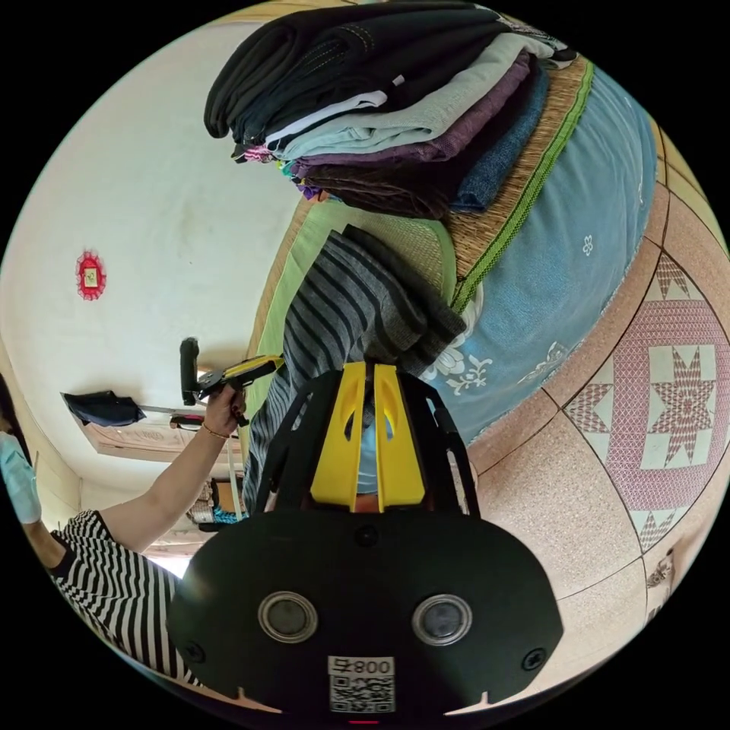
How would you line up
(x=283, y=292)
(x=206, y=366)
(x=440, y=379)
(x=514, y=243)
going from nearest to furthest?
(x=514, y=243) → (x=440, y=379) → (x=283, y=292) → (x=206, y=366)

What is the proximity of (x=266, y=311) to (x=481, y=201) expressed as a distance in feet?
2.68

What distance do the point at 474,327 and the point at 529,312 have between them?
6.0 centimetres

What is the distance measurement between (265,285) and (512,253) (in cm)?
101.3

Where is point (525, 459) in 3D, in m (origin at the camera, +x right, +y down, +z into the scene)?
(0.503, 0.280, 0.541)

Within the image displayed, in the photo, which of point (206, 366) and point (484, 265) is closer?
point (484, 265)

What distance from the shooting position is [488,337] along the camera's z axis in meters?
0.18

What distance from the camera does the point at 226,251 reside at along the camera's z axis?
699 mm

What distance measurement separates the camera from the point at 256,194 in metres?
0.58

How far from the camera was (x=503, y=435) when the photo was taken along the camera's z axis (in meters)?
0.62

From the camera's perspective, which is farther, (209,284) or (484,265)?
(209,284)

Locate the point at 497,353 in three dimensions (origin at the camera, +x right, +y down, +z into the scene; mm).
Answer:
(131, -18, 193)

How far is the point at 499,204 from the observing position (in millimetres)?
133

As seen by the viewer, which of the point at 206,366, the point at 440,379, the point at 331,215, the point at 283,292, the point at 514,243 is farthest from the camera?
the point at 206,366

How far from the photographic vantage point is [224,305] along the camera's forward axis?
86.5 cm

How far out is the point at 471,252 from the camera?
158 millimetres

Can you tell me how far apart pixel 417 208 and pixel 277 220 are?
838 millimetres

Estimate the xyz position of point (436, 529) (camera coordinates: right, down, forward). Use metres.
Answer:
(0.018, 0.041, 0.045)

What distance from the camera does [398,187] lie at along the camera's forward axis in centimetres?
13.8

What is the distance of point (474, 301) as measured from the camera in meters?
0.17

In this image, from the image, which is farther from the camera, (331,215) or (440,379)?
(331,215)

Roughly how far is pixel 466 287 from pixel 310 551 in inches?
7.74

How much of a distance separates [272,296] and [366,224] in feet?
1.84
